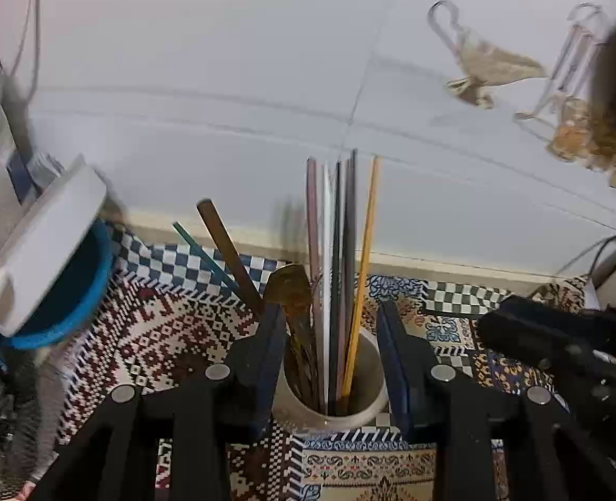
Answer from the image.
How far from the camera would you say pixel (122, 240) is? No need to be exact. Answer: 34 cm.
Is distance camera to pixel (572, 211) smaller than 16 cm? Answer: No.
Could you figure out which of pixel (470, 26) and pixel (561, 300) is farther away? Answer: Pixel (561, 300).
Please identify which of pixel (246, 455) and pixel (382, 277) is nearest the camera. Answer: Pixel (246, 455).
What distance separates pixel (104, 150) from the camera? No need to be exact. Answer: 29 cm.
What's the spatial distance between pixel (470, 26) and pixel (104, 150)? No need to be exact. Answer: 38 cm.
